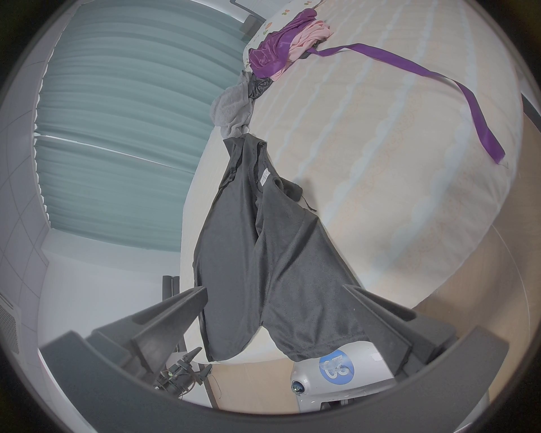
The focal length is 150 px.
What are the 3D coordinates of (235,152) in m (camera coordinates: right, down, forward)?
(-0.094, -0.174, 0.373)

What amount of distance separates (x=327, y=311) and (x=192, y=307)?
0.130 m

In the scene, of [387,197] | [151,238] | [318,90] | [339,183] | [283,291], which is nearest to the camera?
[387,197]

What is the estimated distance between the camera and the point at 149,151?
3.998 feet

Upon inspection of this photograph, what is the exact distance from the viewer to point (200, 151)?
1.470 metres

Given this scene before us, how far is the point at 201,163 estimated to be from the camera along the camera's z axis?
3.433ft

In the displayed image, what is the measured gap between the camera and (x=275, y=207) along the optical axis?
167mm

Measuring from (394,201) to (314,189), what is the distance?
9.6 cm

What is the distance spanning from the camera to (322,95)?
19.3 centimetres

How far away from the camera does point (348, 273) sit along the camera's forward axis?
0.127m

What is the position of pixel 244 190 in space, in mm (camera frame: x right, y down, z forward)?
(-51, -52, 284)

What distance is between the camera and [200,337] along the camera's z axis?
1.498ft

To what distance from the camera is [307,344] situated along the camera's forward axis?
0.134 metres

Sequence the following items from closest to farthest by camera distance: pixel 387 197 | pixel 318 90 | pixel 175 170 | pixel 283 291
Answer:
pixel 387 197, pixel 283 291, pixel 318 90, pixel 175 170

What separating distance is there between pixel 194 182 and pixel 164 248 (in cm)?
191.1

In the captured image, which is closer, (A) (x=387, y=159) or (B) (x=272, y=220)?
(A) (x=387, y=159)

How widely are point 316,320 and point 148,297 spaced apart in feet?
8.697

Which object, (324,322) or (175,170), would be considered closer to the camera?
(324,322)

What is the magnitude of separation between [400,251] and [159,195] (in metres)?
2.190

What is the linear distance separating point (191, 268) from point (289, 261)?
0.672 m

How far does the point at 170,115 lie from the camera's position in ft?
3.564

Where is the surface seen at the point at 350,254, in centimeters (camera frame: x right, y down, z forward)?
(8.0, 3.8, 13.2)

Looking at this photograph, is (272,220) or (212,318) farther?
(212,318)
